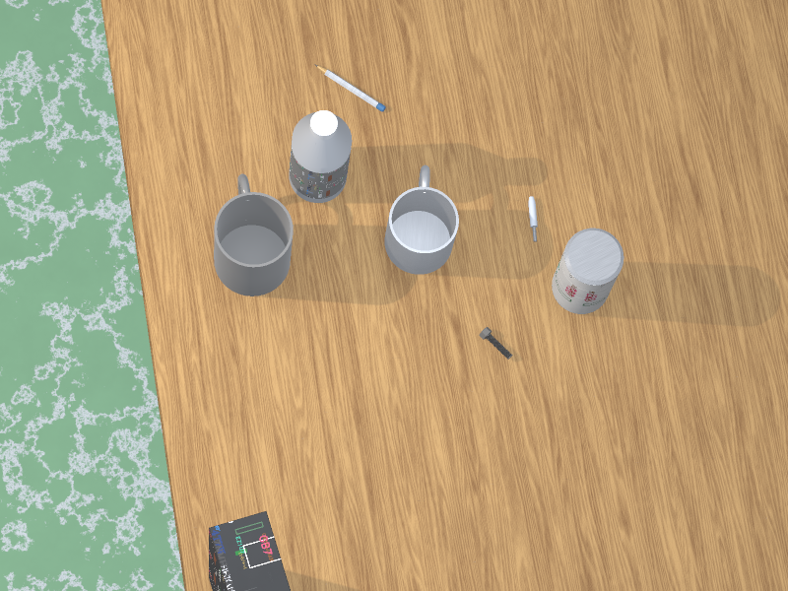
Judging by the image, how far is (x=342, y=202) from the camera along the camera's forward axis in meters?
3.061

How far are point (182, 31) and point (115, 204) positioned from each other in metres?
0.885

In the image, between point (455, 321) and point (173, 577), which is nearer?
point (455, 321)

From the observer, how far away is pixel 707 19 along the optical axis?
3157 mm

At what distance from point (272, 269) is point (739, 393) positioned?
55.1cm

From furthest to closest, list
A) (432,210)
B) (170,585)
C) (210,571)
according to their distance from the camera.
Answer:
(170,585), (432,210), (210,571)

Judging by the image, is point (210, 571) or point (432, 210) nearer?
point (210, 571)

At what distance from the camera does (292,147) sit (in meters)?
2.961

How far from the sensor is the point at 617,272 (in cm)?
293.1

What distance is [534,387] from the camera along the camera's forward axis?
3012 millimetres

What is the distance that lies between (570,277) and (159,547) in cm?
109.4

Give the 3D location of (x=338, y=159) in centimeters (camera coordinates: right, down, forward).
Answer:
(-6.1, -15.1, 294.2)

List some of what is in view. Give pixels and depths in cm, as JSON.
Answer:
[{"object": "mug", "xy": [422, 228], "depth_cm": 305.4}, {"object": "can", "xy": [587, 271], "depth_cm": 292.7}]

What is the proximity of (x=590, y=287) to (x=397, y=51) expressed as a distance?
394 millimetres

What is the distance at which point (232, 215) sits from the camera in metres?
2.985

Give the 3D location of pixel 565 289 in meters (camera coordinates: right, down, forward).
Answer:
(0.192, -0.007, 2.981)

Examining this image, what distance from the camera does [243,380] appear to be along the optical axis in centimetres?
299.2

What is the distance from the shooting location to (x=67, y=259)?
12.895 ft
